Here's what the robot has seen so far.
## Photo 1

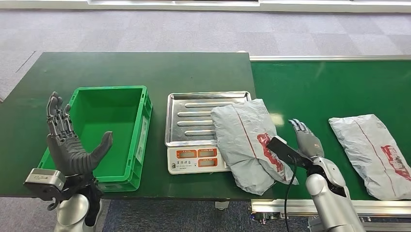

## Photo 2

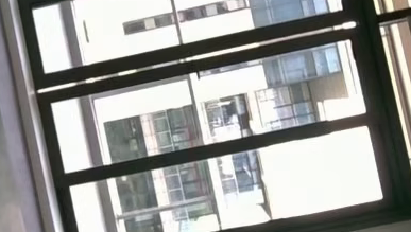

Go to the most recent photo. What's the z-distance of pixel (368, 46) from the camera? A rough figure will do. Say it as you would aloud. two hundred eighty-nine centimetres
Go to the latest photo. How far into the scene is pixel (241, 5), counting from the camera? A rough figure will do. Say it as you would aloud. two hundred ninety-two centimetres
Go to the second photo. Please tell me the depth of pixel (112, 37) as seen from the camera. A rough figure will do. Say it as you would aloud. two hundred ninety-four centimetres
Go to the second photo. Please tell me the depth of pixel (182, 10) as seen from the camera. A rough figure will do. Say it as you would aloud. two hundred ninety-three centimetres
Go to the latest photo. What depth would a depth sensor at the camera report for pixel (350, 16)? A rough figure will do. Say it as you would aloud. two hundred eighty-nine centimetres
